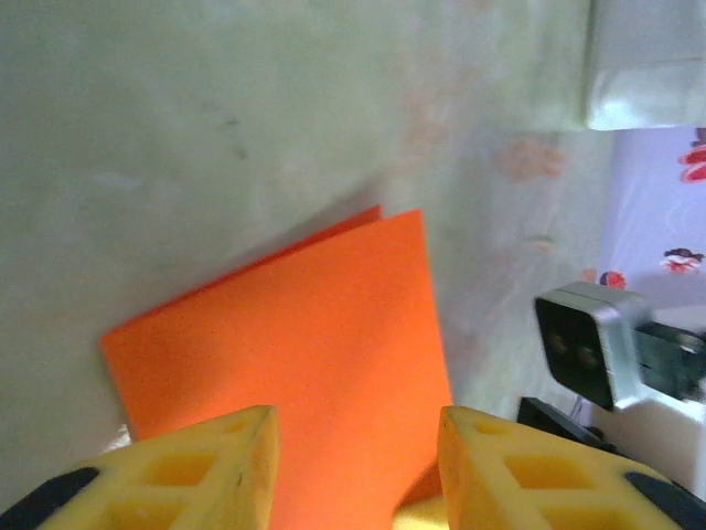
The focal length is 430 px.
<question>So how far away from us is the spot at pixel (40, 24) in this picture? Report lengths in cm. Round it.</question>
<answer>It's roughly 7 centimetres from the lens.</answer>
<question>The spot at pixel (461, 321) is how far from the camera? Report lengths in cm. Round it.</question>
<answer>Around 23 centimetres.</answer>
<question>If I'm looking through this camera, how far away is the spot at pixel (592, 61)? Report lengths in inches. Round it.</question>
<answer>It's roughly 14 inches from the lens.</answer>
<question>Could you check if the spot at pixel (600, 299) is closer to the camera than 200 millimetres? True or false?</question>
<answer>True.</answer>
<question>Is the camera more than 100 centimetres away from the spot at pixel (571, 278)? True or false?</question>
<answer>False.</answer>
